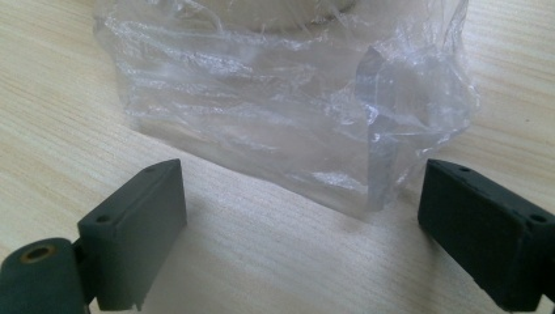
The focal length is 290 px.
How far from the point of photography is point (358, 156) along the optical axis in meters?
0.10

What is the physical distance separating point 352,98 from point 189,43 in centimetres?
7.6

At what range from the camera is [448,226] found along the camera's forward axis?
3.08 inches

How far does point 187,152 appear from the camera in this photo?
11.4 cm

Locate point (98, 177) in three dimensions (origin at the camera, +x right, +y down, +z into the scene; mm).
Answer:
(-68, 8, 108)

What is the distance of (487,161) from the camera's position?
0.11m

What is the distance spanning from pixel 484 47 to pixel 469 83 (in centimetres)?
3.1

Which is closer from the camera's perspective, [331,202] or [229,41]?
[331,202]

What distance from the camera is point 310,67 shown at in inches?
5.15

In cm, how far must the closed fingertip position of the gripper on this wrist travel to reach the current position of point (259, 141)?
2.0

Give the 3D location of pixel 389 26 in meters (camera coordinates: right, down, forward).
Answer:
(0.056, -0.065, 0.141)

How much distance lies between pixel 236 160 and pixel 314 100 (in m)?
0.04

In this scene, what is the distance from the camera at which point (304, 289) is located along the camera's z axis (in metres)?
0.09

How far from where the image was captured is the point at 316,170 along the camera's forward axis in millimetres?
109

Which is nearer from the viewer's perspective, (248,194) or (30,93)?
(248,194)

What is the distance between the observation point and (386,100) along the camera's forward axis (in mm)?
106

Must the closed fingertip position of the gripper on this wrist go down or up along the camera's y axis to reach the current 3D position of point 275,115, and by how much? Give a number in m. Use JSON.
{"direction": "up", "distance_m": 0.024}

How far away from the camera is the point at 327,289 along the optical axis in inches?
3.60

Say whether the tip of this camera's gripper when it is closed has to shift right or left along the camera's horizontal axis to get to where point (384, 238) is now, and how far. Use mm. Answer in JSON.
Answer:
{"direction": "right", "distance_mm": 29}

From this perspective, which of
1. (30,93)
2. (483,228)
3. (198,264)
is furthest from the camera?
(30,93)

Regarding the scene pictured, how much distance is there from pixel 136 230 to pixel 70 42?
0.436 ft

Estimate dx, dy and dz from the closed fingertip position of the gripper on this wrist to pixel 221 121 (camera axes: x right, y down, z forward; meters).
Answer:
(-0.032, -0.021, 0.006)

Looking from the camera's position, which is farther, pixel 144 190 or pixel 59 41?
pixel 59 41

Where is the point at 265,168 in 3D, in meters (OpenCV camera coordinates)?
(-0.005, 0.004, 0.110)

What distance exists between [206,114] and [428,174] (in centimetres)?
8.6

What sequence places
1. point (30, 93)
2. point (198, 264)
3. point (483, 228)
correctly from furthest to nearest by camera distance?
point (30, 93) > point (198, 264) > point (483, 228)

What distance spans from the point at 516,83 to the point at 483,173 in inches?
2.25
